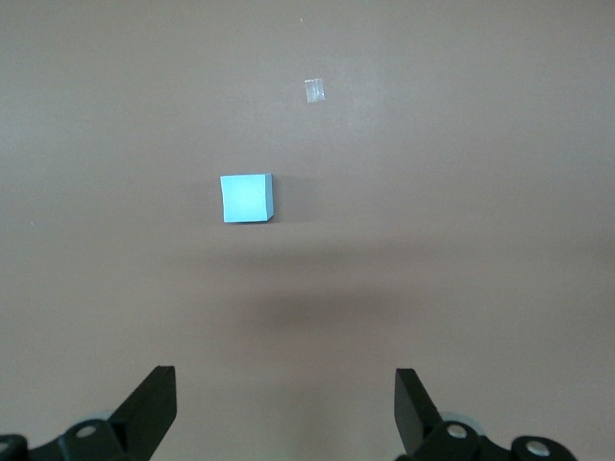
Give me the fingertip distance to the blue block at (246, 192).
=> About 362 mm.
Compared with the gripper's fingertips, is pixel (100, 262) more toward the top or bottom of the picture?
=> Top.
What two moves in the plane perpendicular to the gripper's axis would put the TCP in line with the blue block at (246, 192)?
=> 76 mm left, 89 mm up.
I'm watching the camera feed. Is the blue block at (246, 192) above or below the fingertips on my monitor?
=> Above.
